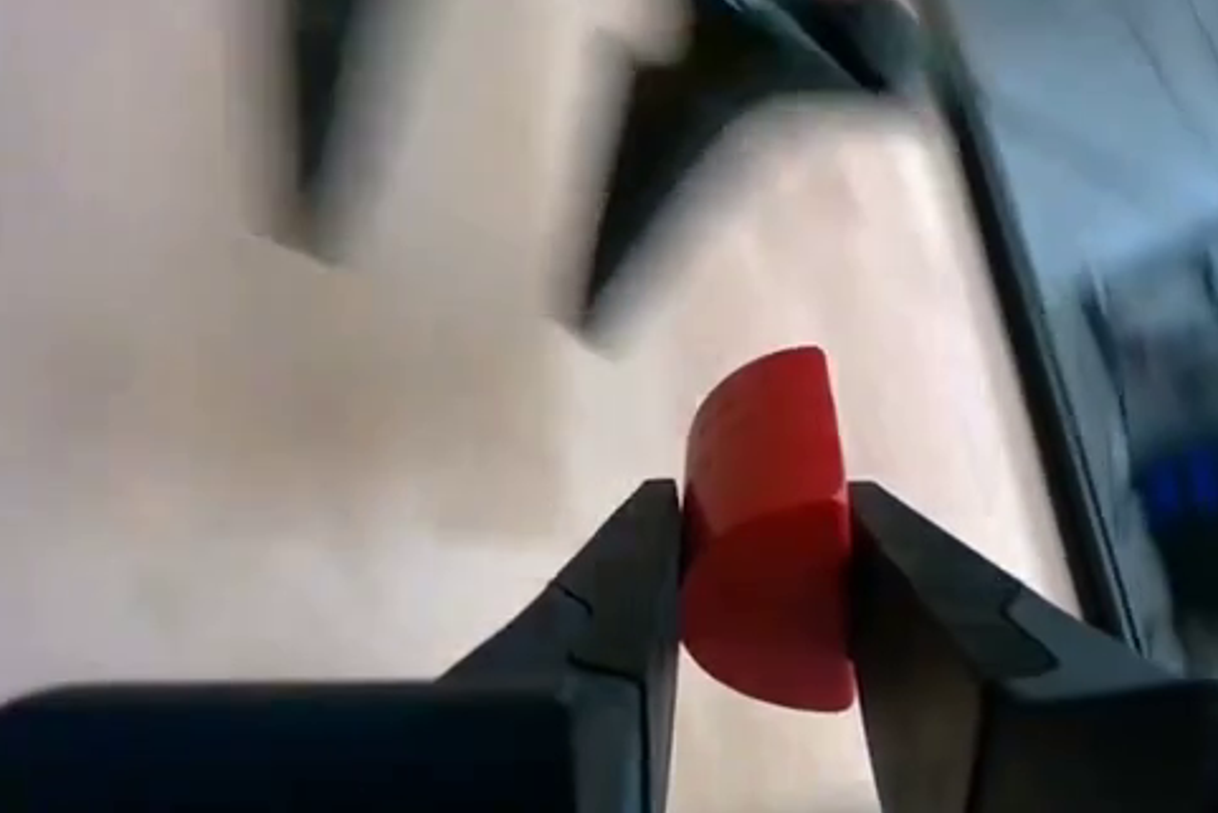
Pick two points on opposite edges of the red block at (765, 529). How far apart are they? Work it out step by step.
Actual span ≈ 1.8 cm
Opposite edges: (688, 531), (850, 528)
Span in pixels = √((850 - 688)² + (531 - 528)²) = 162 px
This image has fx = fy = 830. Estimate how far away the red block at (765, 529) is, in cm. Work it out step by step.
Depth = focal length × actual span / span in pixels = 830 × 1.8 / 162 = 9.2 cm
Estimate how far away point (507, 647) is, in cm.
6.4
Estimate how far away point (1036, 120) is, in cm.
295.7
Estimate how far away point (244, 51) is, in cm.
26.9
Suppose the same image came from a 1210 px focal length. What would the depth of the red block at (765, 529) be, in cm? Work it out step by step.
Depth = focal length × actual span / span in pixels = 1210 × 1.8 / 162 = 13.4 cm
